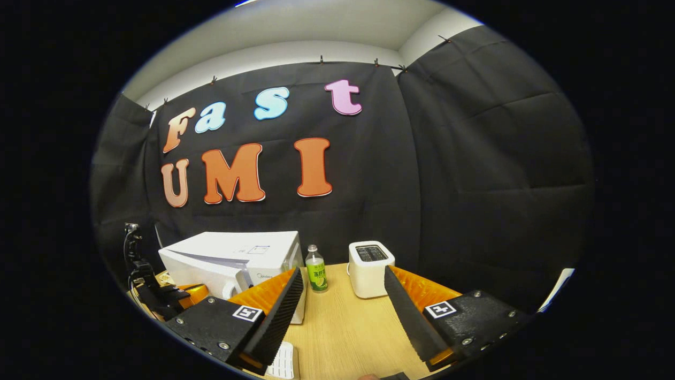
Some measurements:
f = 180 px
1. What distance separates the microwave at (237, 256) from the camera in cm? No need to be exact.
33
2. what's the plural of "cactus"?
The plural is "cacti", though "cactuses" is also accepted.
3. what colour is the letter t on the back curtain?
pink
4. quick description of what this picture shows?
A fisheye view of a two-jawed gripper over a wooden table with a white microwave, a bottle and a toaster, in front of a black curtain with colourful letters reading "Fast UMI".
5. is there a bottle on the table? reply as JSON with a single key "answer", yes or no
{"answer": "yes"}
